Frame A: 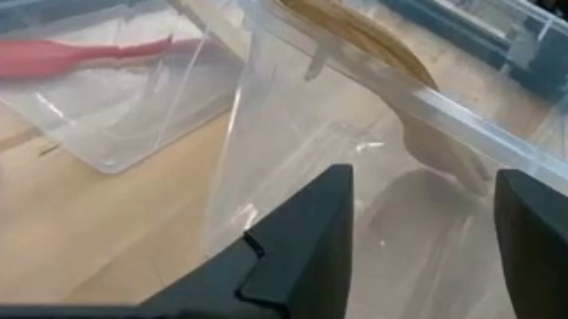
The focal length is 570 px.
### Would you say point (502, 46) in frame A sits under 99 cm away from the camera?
Yes

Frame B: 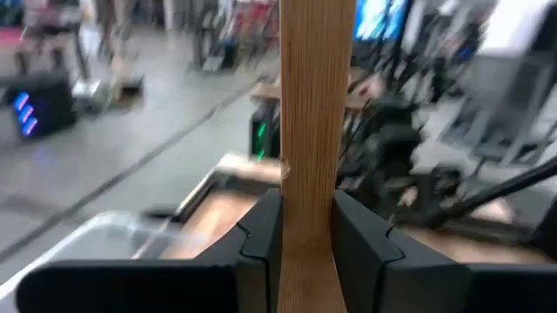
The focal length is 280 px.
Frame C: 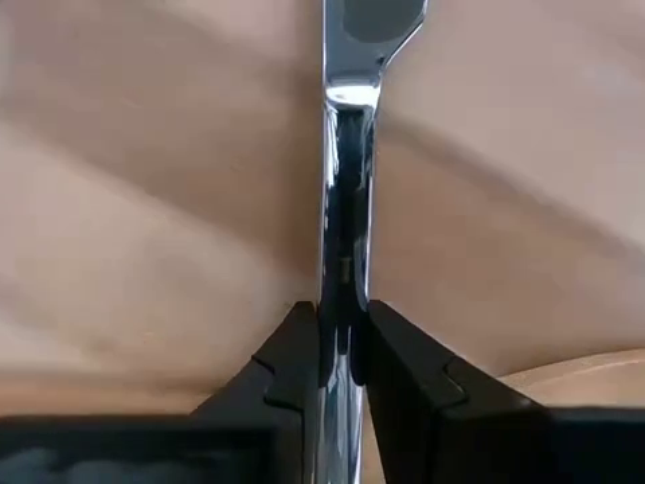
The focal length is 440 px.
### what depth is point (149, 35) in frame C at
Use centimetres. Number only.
9.0

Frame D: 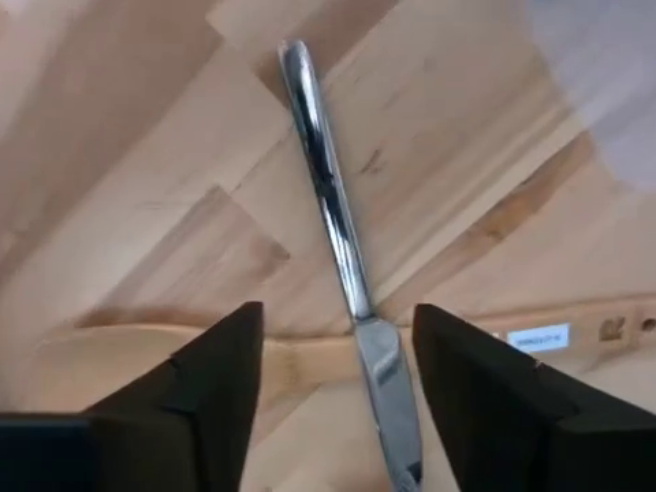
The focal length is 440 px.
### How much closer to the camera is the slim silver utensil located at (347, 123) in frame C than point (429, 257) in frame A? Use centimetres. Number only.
15.8

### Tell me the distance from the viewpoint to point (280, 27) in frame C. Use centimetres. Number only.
9.0

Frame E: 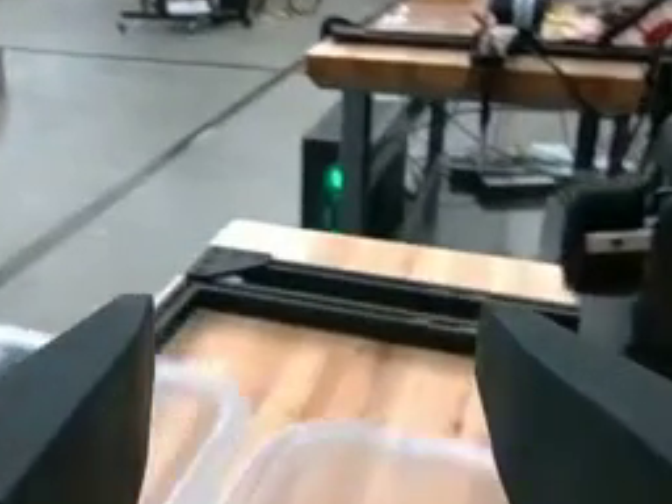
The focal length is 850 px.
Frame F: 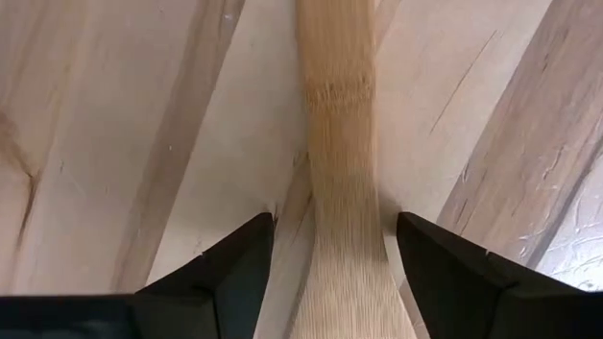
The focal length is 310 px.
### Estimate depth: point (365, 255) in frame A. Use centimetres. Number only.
26.8

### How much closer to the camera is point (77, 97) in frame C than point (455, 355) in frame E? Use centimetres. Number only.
58.1

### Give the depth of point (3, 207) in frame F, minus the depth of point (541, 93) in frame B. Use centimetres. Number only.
-176.3

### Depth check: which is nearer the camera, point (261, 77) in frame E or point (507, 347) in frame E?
point (507, 347) in frame E

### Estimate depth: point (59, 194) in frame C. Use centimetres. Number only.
10.1

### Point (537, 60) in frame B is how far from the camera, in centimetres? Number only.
185.8

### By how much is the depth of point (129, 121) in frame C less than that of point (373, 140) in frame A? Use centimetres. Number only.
13.7

